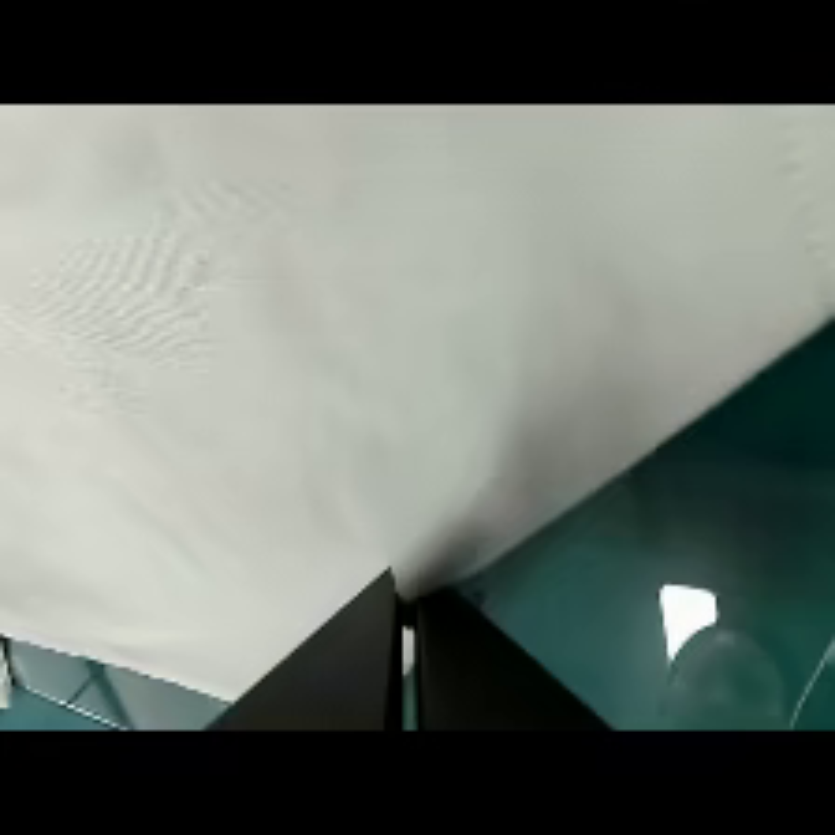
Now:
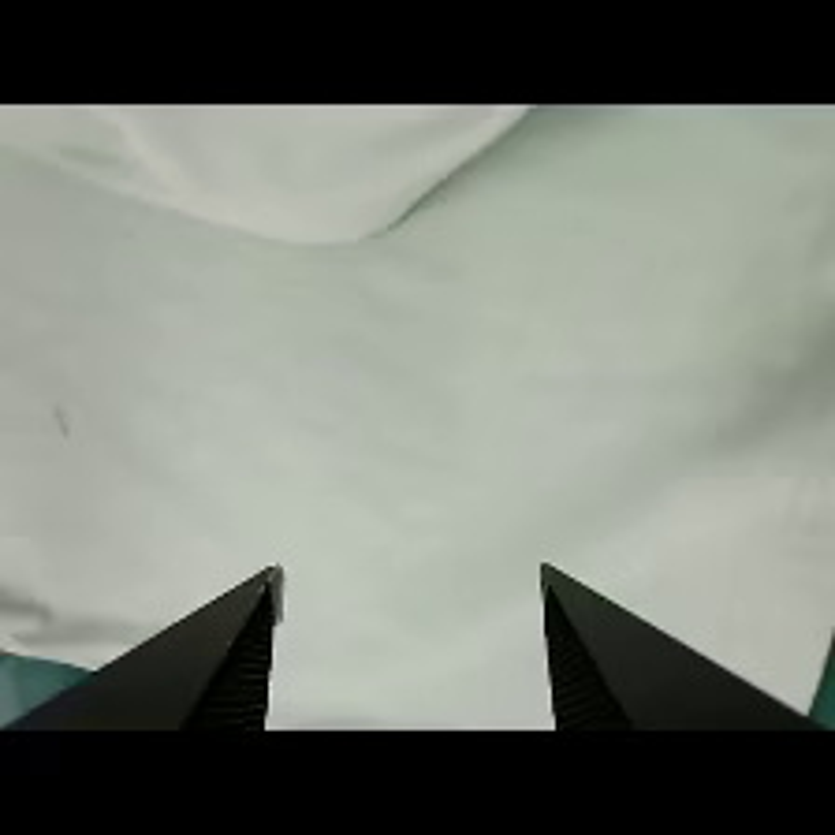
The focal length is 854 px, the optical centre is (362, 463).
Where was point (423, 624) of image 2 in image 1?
[392, 332]
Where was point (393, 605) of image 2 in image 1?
[337, 312]
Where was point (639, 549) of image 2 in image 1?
out of view
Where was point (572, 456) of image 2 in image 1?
out of view
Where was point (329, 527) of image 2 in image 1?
[198, 198]
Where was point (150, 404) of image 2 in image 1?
out of view
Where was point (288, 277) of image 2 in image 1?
out of view
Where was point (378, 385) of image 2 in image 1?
out of view
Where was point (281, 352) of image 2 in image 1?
out of view
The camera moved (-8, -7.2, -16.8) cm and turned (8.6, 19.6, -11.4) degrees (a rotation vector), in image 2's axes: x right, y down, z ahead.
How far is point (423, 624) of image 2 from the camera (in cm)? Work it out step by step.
Match in image 1: (392, 332)
Lens distortion: small
With the camera's turn undone = (392, 332) rotated by (-8.6, -19.6, 11.4) degrees = (108, 438)
Parallax in x = 108 - 423 = -315 px
Pixels from centre = 108 - 362 = -254 px
Depth = (focal length * move right - pixels from centre * move ahead) / parallax = (854 * (-8) - (-254) * (-16.8)) / (-315) = (-6832 - 4267.2) / (-315) = -11099.2 / (-315) = 35.2 cm
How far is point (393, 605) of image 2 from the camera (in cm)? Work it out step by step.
Match in image 1: (337, 312)
Lens distortion: small
With the camera's turn undone = (337, 312) rotated by (-8.6, -19.6, 11.4) degrees = (54, 404)
Parallax in x = 54 - 393 = -339 px
Pixels from centre = 54 - 362 = -308 px
Depth = (focal length * move right - pixels from centre * move ahead) / parallax = (854 * (-8) - (-308) * (-16.8)) / (-339) = (-6832 - 5174.4) / (-339) = -12006.4 / (-339) = 35.4 cm
